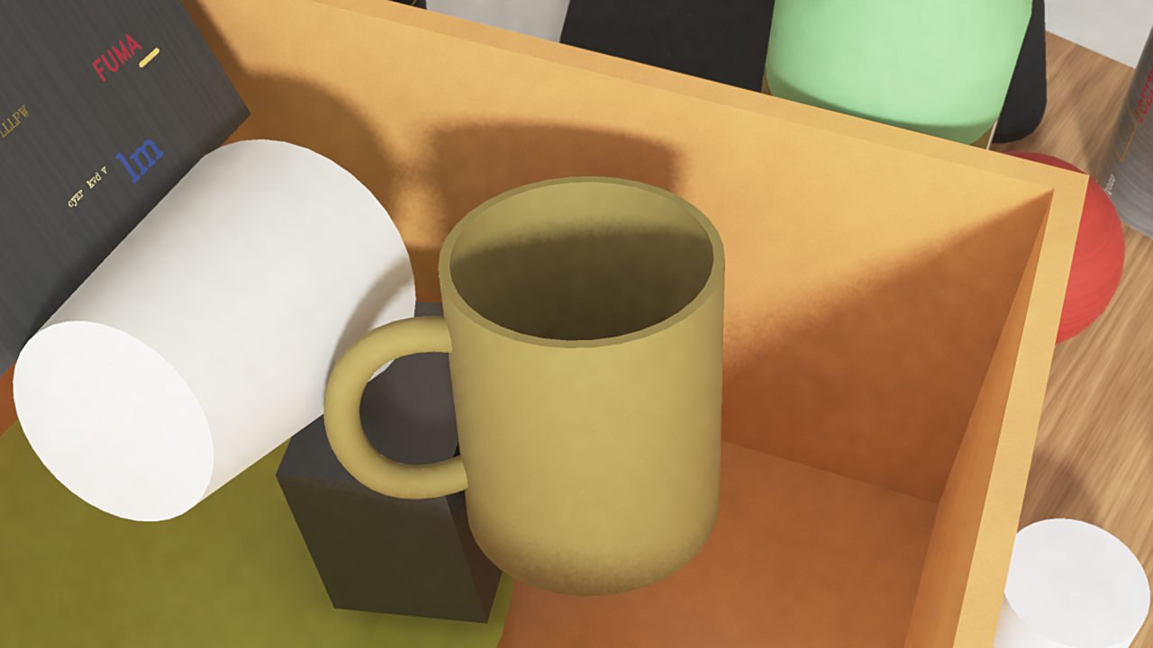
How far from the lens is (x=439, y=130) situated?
523mm

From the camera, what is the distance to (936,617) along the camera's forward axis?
0.44 metres

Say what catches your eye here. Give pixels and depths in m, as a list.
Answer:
- cup (211, 329): 0.407 m
- mug (565, 417): 0.416 m

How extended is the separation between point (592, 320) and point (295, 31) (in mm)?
134

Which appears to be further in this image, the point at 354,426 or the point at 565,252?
the point at 565,252

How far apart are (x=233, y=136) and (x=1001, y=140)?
0.34 meters

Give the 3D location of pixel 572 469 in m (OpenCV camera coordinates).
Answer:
(-0.001, 0.039, 0.428)

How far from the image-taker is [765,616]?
1.818 feet

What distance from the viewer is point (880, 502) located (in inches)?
23.00

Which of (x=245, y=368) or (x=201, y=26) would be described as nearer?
(x=245, y=368)

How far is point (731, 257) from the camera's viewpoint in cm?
52.2

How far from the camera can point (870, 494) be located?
58.6 cm

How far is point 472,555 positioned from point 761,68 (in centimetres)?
30.9

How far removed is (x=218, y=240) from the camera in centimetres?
42.8

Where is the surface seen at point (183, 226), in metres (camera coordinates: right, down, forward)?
(-0.106, -0.026, 0.432)

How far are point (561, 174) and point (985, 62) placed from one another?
138mm

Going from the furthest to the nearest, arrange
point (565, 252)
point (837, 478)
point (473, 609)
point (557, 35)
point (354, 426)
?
point (557, 35) → point (837, 478) → point (473, 609) → point (565, 252) → point (354, 426)

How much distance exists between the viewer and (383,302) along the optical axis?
18.17 inches
